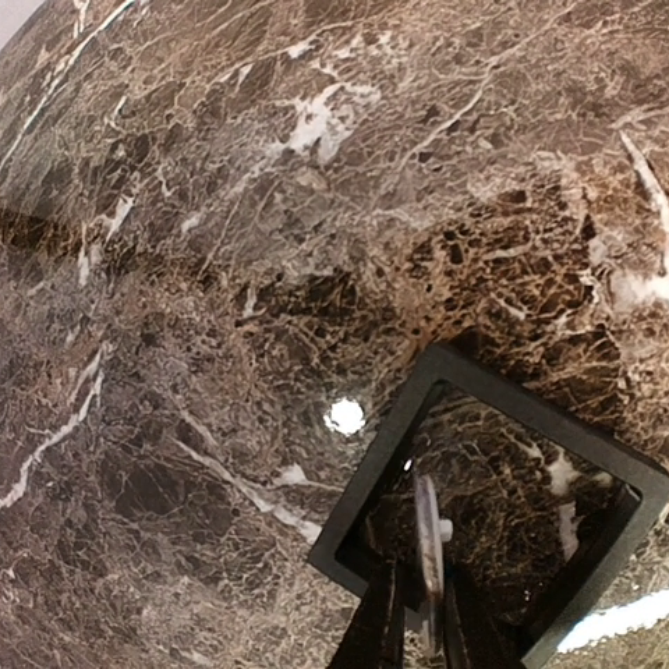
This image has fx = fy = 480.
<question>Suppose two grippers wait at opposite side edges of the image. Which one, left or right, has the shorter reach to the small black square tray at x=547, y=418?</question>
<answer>Right</answer>
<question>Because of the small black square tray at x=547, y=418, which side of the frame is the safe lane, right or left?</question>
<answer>Left</answer>
